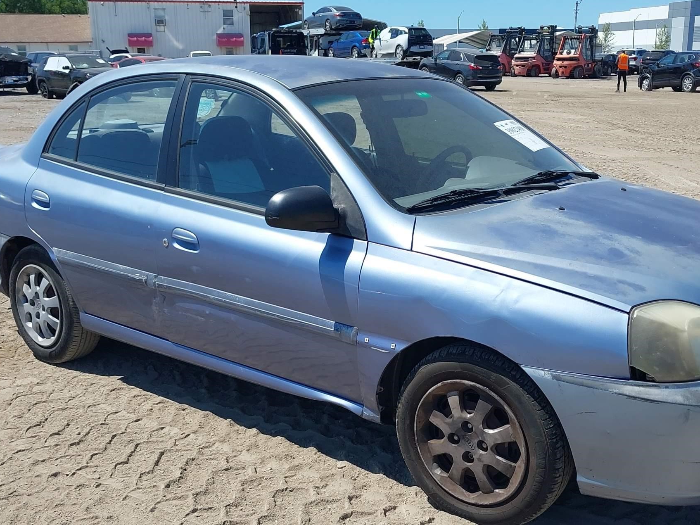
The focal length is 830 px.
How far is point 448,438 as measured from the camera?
3.14 meters

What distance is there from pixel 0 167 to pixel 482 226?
320 cm

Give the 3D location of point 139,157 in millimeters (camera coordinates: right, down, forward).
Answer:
(-1063, -532, 4266)

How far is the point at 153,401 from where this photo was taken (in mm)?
4409

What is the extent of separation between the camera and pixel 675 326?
2.70 m

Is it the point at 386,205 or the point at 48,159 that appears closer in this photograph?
the point at 386,205

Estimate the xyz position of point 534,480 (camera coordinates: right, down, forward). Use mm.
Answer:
(659, 779, 2900)

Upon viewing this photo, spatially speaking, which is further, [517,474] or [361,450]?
[361,450]

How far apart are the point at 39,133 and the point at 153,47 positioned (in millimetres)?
52181

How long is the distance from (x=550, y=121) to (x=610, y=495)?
17096 millimetres

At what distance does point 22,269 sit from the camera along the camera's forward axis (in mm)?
4900

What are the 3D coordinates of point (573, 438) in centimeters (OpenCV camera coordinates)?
(78, 61, 281)

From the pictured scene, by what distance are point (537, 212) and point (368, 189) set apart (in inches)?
27.6

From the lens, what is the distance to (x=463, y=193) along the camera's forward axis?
3551mm

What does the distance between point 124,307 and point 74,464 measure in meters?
0.86

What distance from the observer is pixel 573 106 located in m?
23.6

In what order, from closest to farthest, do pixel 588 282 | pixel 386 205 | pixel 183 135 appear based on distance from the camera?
pixel 588 282 < pixel 386 205 < pixel 183 135

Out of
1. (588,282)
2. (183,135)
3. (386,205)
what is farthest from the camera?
(183,135)

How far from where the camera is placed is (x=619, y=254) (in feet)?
9.83

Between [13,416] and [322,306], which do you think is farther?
[13,416]

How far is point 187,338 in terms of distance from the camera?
403 cm

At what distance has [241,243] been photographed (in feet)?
12.0

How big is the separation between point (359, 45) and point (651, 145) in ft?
96.7
